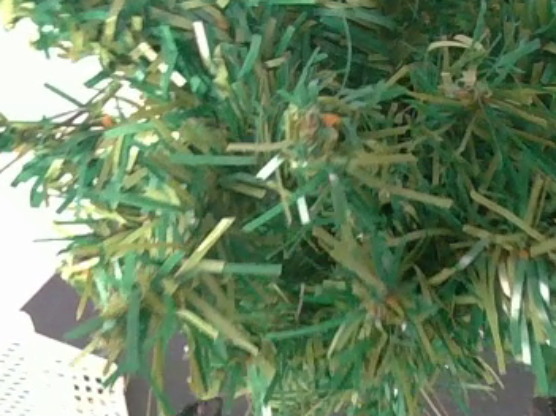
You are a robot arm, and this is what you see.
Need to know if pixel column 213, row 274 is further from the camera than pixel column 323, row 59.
no
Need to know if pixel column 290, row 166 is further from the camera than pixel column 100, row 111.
no
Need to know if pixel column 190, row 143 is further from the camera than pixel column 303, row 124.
yes
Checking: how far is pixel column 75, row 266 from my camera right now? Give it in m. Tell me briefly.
0.167 m from the camera.
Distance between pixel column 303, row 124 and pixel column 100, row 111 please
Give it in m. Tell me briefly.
Just about 0.067 m.
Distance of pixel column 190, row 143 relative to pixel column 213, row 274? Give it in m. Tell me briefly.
roughly 0.029 m
